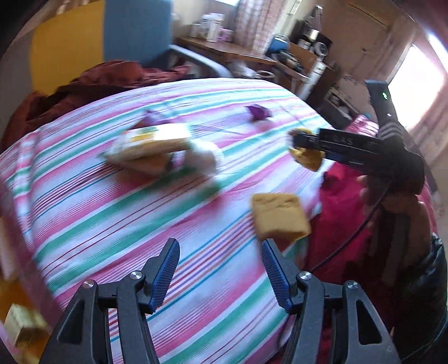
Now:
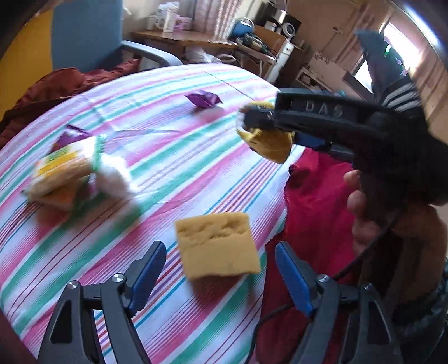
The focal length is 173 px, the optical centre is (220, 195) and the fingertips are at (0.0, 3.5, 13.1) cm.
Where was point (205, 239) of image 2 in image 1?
[274, 207]
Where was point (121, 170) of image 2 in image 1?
[214, 152]
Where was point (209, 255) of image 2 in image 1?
[277, 217]
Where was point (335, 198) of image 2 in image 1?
[355, 199]
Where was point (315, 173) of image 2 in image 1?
[341, 180]
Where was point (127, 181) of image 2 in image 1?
[218, 160]
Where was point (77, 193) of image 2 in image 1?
[168, 163]
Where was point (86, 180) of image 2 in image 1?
[171, 156]
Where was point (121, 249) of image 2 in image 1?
[204, 212]
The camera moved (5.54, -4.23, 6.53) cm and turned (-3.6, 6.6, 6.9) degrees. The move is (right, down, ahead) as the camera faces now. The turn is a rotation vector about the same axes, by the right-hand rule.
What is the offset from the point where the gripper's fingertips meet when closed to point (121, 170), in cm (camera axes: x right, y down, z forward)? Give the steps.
In image 1: (214, 152)
Lens distortion: too large to triangulate
Depth ≈ 14.1 cm
Right of the camera ≈ -9.3 cm
Down from the camera ≈ -2.3 cm
Offset = (right, down, depth) − fingertips = (-9.3, -2.3, 14.1) − (0.0, 3.5, 13.1) = (-9.3, -5.8, 1.0) cm
Between the fingers? no
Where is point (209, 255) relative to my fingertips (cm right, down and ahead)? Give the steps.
In image 1: (277, 217)
Lens distortion: small
Without the rotation = (277, 217) rotated by (3.6, -6.6, -6.9) degrees = (257, 200)
Disparity in y = 200 − 255 = -55 px
Pixels from centre = 200 − 195 = 5 px
Depth = (focal length × move down − pixels from centre × move ahead) / disparity = (173 × (-4.23) − 5 × 6.53) / (-55) = (-731.79 − 32.65) / (-55) = -764.44 / (-55) = 13.9 cm
Right of the camera ≈ -0.9 cm
Down from the camera ≈ 5.1 cm
Offset = (right, down, depth) − fingertips = (-0.9, 5.1, 13.9) − (0.0, 3.5, 13.1) = (-0.9, 1.6, 0.8) cm
Between the fingers? maybe
